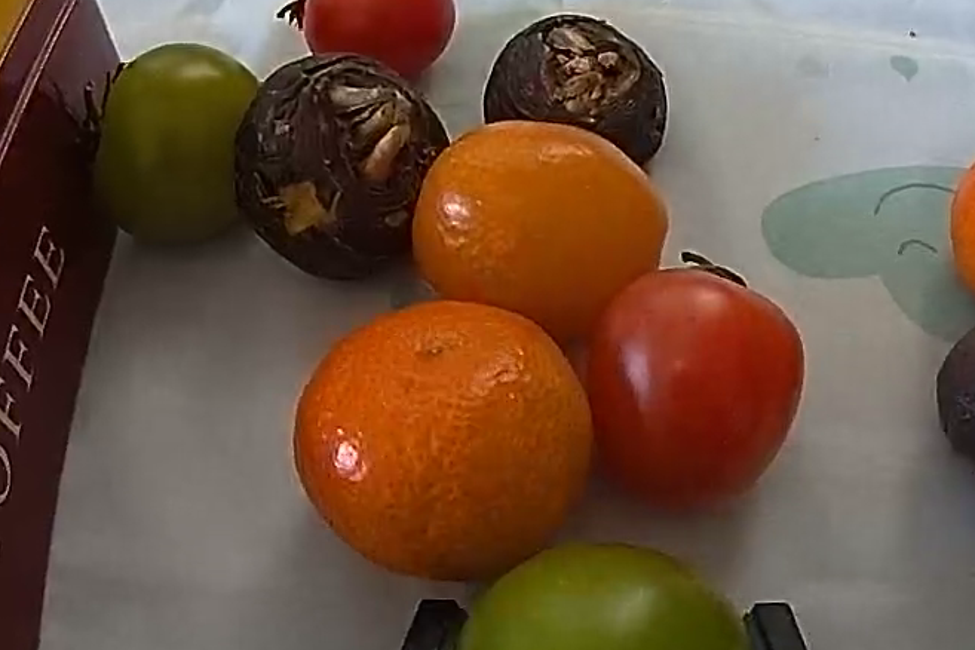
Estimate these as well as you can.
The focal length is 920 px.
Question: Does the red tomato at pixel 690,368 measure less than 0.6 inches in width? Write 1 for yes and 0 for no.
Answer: 0

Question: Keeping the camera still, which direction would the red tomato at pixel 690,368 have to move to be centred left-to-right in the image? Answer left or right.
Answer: left

